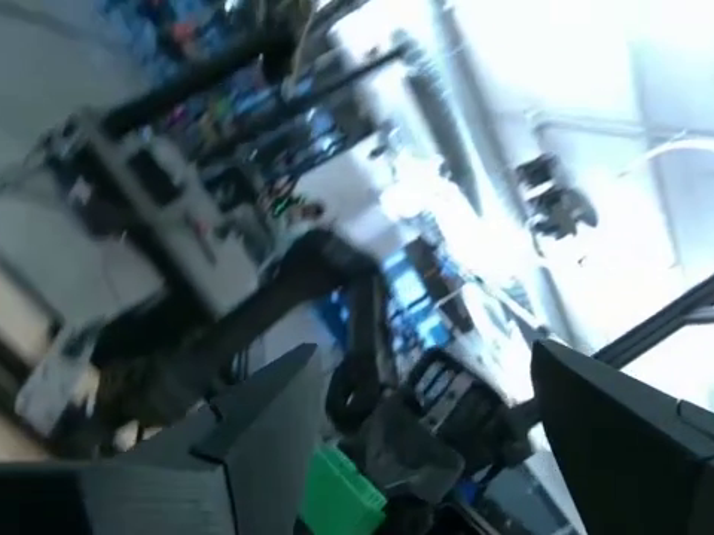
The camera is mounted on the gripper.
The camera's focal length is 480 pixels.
distance camera to the point at (454, 95) - 412 cm
camera-nearest of the green block at (344, 491) and the point at (494, 54) - the green block at (344, 491)
more remote of the point at (525, 72) and the point at (287, 430) - the point at (525, 72)
